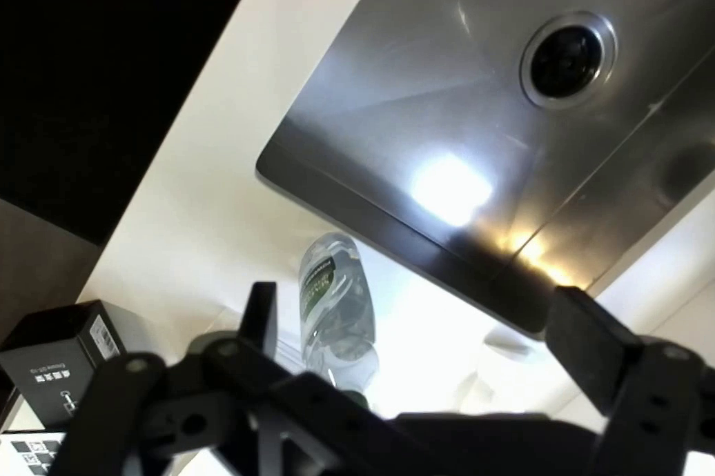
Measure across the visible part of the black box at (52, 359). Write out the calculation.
True span: about 12.0 cm
Opposite edges: (22, 396), (101, 302)
Span in the image = sqrt((101 - 22)^2 + (396 - 302)^2) = 123 px
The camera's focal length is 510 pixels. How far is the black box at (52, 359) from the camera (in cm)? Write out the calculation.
Distance from the camera = focal length * true span / span in the image = 510 * 12.0 / 123 = 49.8 cm
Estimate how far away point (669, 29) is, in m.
0.61
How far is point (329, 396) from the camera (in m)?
0.09
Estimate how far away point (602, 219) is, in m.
0.67
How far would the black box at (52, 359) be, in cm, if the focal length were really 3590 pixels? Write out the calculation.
Distance from the camera = focal length * true span / span in the image = 3590 * 12.0 / 123 = 350.2 cm
